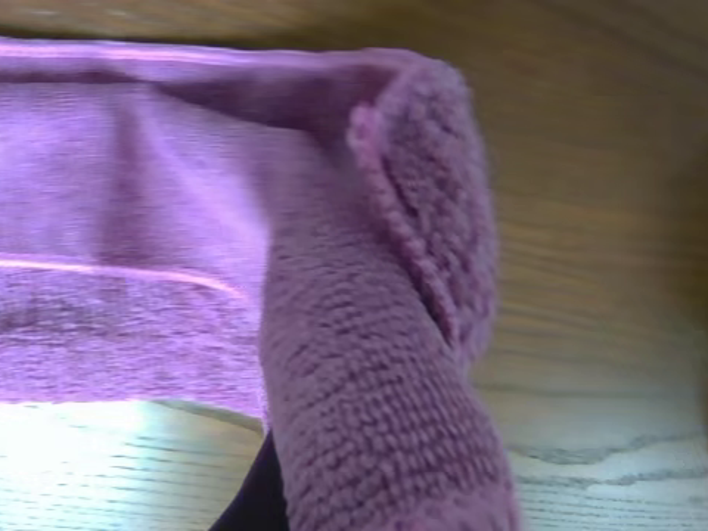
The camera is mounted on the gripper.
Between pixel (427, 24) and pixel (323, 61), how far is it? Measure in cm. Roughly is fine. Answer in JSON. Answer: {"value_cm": 4}
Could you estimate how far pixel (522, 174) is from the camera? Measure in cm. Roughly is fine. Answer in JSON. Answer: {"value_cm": 19}
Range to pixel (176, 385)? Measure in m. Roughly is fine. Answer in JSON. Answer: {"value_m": 0.17}
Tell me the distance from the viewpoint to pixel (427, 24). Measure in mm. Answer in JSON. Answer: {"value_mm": 164}
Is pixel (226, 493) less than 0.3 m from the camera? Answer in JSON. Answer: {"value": true}
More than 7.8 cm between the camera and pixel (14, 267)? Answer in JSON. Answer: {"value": true}
